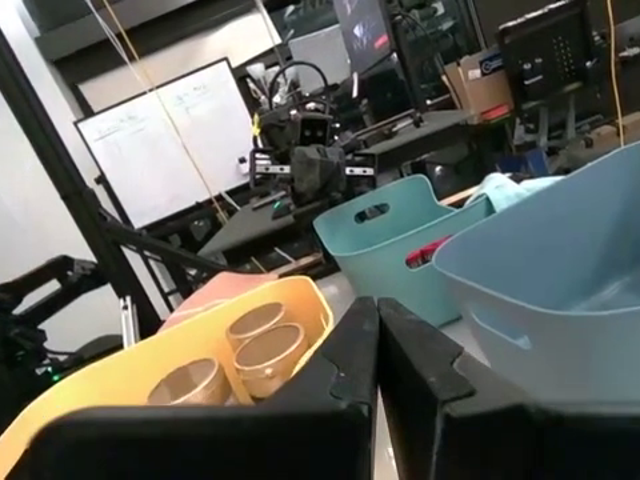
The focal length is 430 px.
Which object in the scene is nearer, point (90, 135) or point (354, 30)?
point (354, 30)

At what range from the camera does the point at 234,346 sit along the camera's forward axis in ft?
1.221

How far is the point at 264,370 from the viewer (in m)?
0.301

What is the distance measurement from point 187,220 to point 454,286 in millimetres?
3162

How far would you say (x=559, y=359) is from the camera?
0.755 feet

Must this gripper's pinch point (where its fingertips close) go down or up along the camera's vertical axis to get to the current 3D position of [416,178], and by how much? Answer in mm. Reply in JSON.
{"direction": "up", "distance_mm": 113}

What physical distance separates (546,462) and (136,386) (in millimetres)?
464

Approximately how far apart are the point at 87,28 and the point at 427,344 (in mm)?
3644

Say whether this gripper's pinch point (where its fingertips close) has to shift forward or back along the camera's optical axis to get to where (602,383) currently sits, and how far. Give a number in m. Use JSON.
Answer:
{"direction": "forward", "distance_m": 0.110}

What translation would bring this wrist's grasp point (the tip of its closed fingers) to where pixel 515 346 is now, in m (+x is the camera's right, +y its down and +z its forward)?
(0.109, 0.048, 0.159)

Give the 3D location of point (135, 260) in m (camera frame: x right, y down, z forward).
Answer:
(-0.315, 0.035, 0.747)

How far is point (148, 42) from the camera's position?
3.081m

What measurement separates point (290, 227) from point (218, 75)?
7.815 feet

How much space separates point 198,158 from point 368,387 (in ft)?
10.729

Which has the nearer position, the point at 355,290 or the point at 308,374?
the point at 308,374

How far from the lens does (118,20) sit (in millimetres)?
3021

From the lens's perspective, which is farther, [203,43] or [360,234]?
[203,43]

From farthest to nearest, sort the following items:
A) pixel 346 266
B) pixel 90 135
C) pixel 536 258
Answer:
pixel 90 135, pixel 346 266, pixel 536 258

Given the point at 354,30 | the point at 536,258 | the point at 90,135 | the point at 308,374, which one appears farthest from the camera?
the point at 90,135

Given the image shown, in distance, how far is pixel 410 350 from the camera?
0.245ft

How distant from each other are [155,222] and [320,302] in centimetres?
309.9

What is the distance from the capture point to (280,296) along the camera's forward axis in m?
0.442

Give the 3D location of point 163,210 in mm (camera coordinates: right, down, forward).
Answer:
(-1139, -218, 3188)

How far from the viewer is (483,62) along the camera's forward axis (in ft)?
7.717

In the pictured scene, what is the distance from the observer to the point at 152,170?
3114mm

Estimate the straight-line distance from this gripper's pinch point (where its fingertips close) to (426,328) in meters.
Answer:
0.025

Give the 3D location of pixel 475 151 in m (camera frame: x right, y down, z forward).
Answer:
(1.142, -0.651, 3.141)
